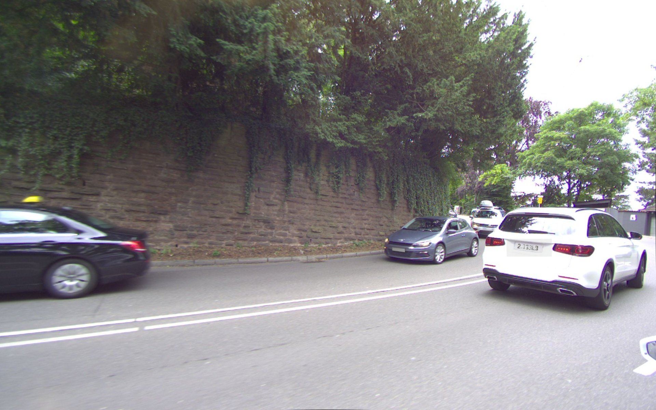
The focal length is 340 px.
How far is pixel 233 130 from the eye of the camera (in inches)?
402

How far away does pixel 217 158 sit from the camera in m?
9.97

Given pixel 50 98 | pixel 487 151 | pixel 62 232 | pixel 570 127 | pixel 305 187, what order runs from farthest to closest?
pixel 570 127 > pixel 487 151 > pixel 305 187 > pixel 50 98 > pixel 62 232

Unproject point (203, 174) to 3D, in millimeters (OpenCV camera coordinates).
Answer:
(-3685, -910, 9729)

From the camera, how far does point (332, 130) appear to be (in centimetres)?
1114

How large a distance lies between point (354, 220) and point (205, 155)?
225 inches

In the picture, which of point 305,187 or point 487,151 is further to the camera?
point 487,151

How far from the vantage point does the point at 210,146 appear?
9753 millimetres

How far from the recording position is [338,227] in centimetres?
1220

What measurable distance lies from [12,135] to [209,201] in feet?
15.0

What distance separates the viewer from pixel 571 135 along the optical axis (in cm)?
4070

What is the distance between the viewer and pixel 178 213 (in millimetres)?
9398

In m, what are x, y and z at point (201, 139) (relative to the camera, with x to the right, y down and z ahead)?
(-3.70, -1.87, 9.62)

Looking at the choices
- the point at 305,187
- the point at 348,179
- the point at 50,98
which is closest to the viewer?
the point at 50,98

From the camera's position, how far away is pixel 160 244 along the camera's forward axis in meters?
6.13

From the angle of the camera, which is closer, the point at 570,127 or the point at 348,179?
the point at 348,179

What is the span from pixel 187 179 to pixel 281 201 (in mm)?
2860

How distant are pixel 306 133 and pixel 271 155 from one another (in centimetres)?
150

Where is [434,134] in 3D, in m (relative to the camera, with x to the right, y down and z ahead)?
(5.36, -3.65, 17.36)

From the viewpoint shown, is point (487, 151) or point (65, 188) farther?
point (487, 151)

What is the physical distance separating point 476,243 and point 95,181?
901 centimetres

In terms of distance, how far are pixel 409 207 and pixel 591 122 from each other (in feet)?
100

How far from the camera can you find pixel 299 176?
1132cm
